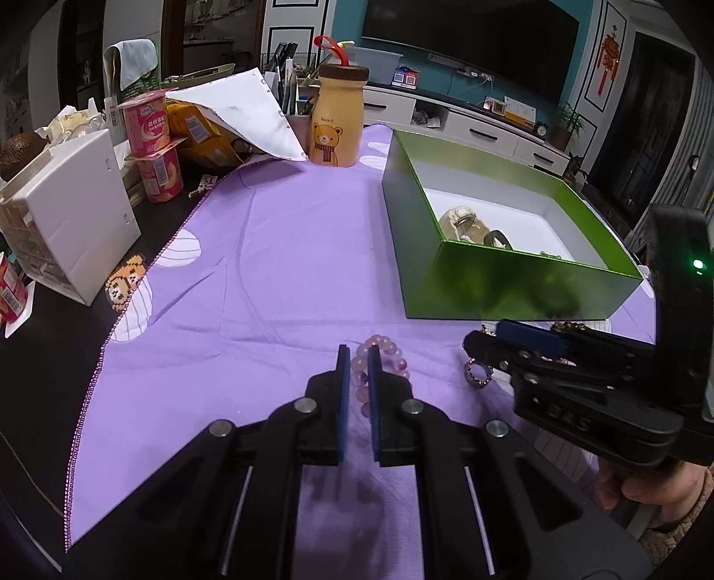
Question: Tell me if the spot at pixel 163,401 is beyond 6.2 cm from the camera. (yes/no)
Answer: Yes.

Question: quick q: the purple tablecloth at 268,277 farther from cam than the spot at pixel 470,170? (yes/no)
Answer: No.

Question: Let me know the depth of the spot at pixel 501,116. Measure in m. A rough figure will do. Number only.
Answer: 1.62

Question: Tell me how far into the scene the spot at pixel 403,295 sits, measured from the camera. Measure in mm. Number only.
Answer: 205

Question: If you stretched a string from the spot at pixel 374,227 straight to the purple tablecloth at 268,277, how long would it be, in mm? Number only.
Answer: 114

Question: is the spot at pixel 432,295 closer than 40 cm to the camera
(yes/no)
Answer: Yes.

